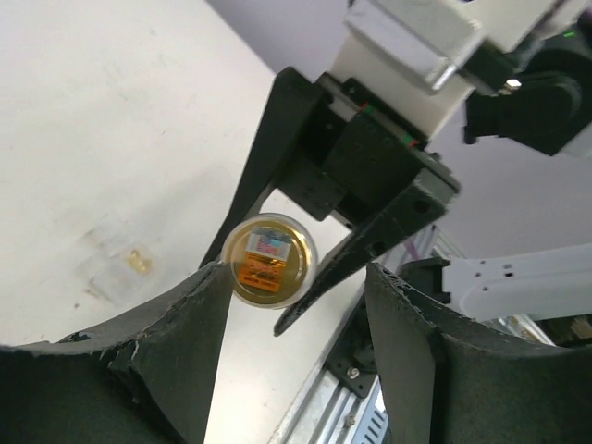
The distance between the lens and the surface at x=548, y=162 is 23in.
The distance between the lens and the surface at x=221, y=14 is 27in.
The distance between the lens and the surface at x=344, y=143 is 7in.
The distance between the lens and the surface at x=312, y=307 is 19in.
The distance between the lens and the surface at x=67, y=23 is 19in.
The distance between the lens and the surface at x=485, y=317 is 15in.
